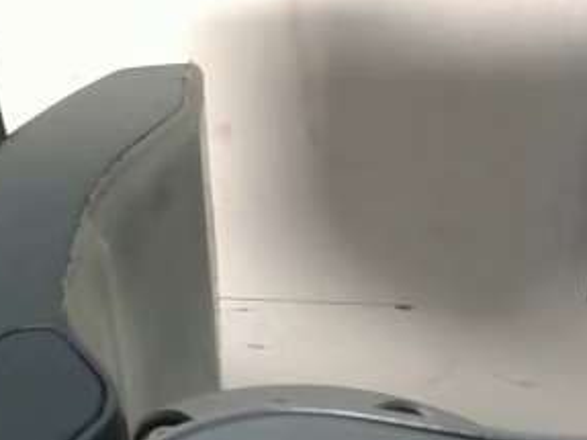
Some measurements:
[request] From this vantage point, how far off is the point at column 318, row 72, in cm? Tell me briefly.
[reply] The point at column 318, row 72 sits 21.3cm from the camera.
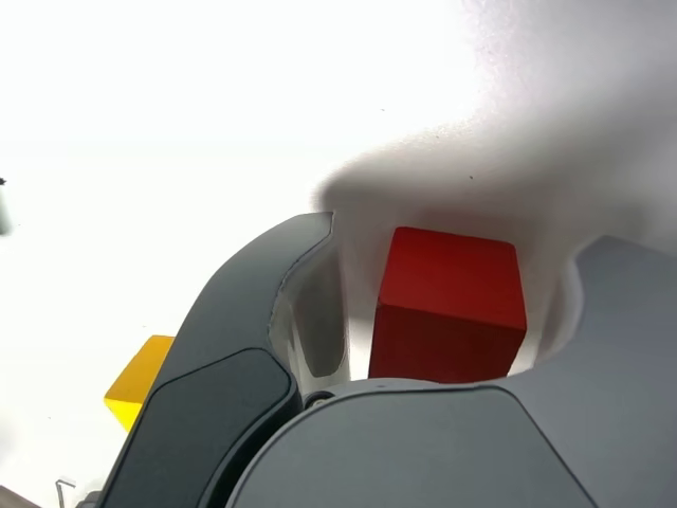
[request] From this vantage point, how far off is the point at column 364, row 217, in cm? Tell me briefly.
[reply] The point at column 364, row 217 sits 14.5cm from the camera.
